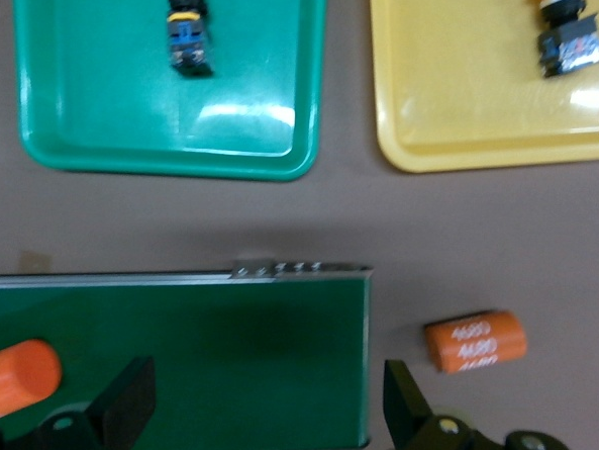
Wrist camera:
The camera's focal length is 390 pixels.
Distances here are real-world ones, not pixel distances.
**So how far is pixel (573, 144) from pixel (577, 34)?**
My estimate is 9.3 cm.

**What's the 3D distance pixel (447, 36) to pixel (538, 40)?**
Estimated: 8.7 cm.

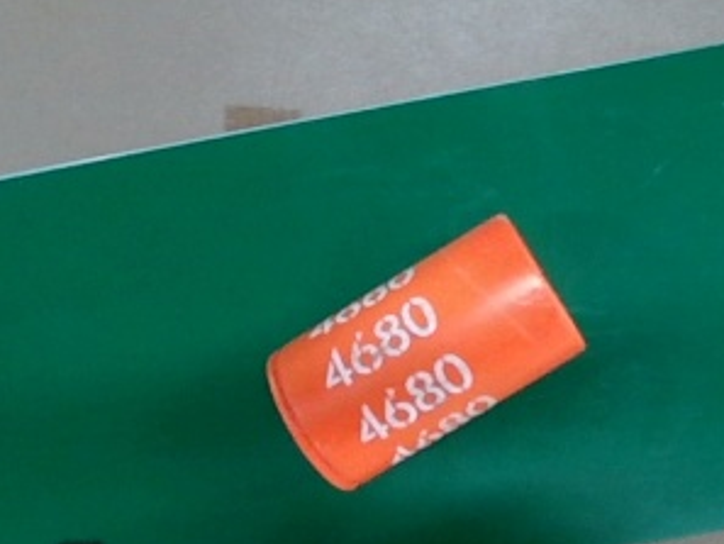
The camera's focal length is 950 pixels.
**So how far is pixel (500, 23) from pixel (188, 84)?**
My estimate is 12.0 cm.

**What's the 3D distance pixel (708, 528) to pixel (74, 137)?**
Estimated: 26.5 cm.

